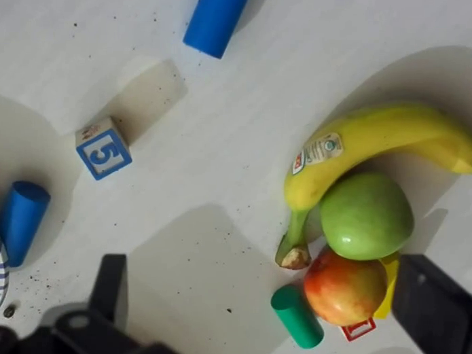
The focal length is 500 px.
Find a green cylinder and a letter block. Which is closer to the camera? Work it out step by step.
Green cylinder: pixel (297, 316), depth ≈ 45.5 cm
Letter block: pixel (102, 150), depth ≈ 34.7 cm
Compare the depths: 34.7 < 45.5
Closer: letter block
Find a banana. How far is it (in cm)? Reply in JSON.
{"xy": [379, 137], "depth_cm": 37.3}
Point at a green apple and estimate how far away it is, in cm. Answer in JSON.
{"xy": [366, 216], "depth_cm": 38.0}
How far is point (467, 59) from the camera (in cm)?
39.0
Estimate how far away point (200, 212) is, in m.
0.413
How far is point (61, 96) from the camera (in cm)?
35.3
